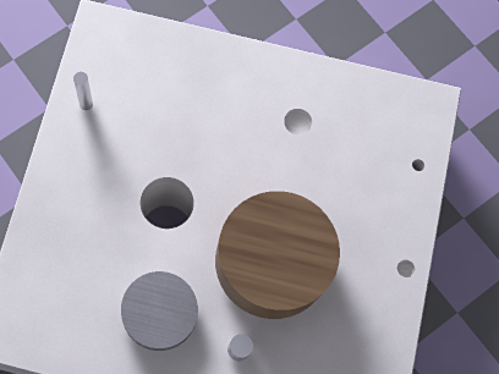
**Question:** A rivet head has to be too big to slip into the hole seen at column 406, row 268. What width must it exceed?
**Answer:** about 0.008 meters

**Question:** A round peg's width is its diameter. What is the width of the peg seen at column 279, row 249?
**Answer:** about 0.051 meters

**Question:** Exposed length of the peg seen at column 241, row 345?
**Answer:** about 0.014 meters

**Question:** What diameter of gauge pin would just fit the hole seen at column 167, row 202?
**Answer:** about 0.025 meters

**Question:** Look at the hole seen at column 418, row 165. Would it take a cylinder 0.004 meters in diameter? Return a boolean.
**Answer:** true

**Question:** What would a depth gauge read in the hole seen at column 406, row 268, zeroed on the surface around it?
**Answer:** about 0.005 meters

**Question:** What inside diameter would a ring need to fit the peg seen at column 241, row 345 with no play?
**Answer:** about 0.010 meters

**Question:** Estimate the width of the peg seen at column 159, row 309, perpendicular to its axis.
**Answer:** about 0.033 meters

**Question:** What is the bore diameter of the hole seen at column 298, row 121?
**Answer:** about 0.013 meters

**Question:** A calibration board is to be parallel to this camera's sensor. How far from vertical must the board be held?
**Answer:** about 72 deg

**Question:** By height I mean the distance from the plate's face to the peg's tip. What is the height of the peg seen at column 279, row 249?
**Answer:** about 0.025 meters

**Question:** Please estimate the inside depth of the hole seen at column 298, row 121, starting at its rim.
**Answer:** about 0.004 meters

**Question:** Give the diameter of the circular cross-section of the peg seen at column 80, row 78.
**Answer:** about 0.006 meters

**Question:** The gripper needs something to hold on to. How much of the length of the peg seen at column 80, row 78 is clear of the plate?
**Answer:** about 0.030 meters

